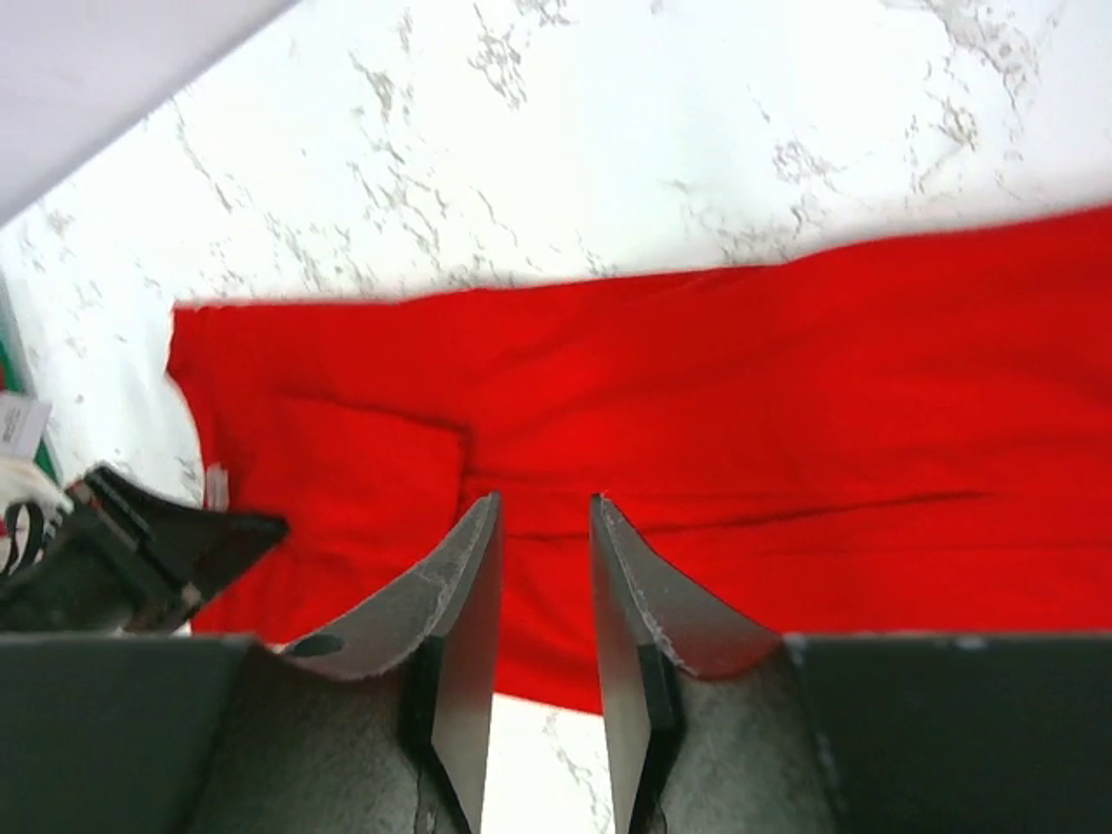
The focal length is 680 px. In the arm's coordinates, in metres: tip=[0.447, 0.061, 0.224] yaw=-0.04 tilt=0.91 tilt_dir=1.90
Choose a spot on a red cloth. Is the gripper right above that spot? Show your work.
Red cloth: at (782, 417)
Going straight down, the gripper lands at: (723, 445)
Offset right in the image ≈ 0.028 m
Offset up in the image ≈ 0.014 m
Image right, in the arm's axes = (cos(yaw), sin(yaw)) = (cos(-0.04), sin(-0.04)) = (0.999, -0.040)
Image up, in the arm's axes = (-sin(yaw), cos(yaw)) = (0.040, 0.999)
Move = offset right × image right + offset up × image up = 0.028 × (0.999, -0.040) + 0.014 × (0.040, 0.999) = (0.029, 0.013) m
New position = tip + move = (0.447, 0.061) + (0.029, 0.013) = (0.476, 0.074) m
Length of the move = √(0.029² + 0.013²) = 0.032 m
Lined up (within 0.02 m)? 0.032 ≥ 0.02, so no
